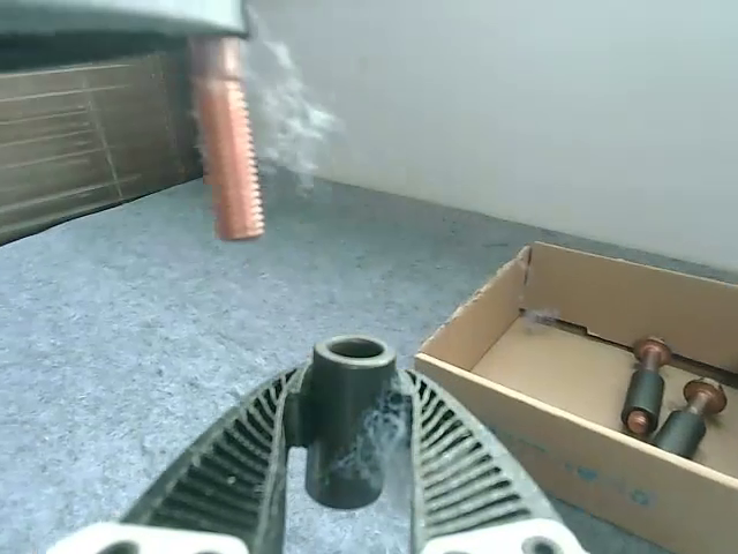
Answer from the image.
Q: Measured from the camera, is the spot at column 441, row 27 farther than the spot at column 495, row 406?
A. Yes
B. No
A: A
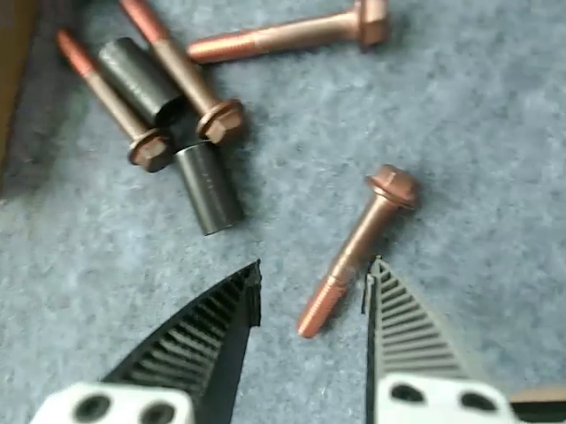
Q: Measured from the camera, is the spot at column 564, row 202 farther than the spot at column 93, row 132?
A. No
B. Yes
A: A
